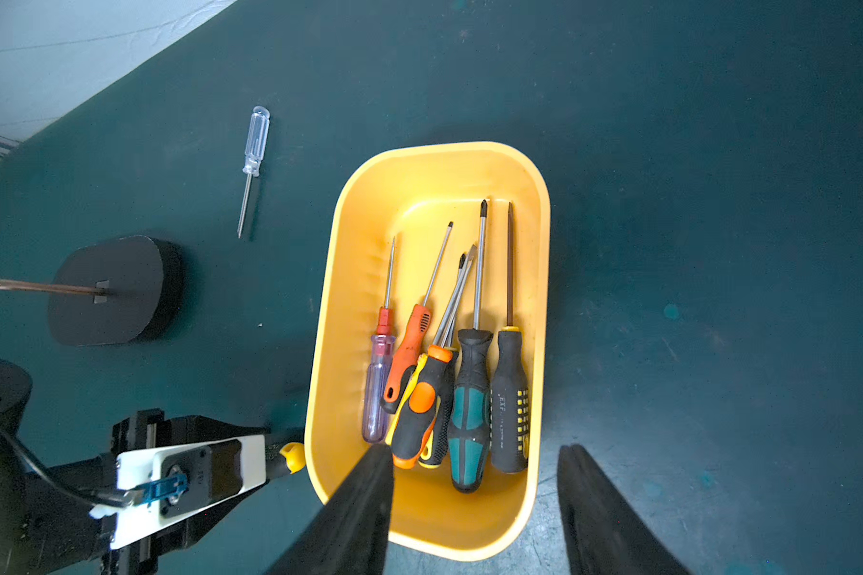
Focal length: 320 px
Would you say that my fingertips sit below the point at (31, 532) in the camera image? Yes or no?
No.
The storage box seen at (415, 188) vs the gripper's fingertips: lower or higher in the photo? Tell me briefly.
The storage box seen at (415, 188) is higher in the photo.
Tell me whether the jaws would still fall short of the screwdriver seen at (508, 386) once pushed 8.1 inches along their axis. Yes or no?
No
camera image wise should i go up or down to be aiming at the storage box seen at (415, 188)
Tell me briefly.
Up, in its own frame.
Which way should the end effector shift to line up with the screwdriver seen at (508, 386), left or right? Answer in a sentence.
The answer is right.
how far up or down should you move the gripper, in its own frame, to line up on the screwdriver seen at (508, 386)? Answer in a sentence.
Move 3.2 inches down.
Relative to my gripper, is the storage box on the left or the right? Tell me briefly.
Left for the storage box.
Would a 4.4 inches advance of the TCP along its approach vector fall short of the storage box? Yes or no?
Yes
